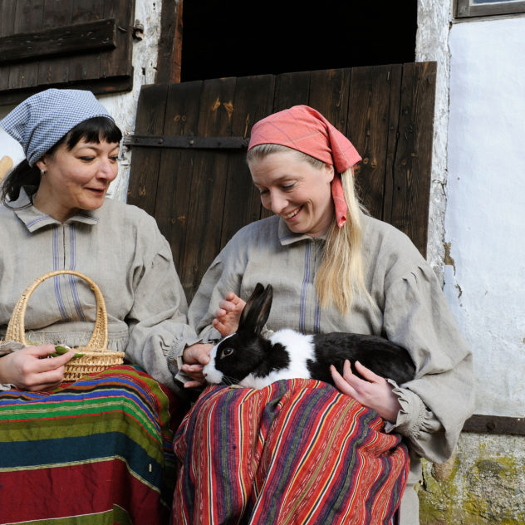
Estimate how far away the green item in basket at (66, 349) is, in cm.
224.1
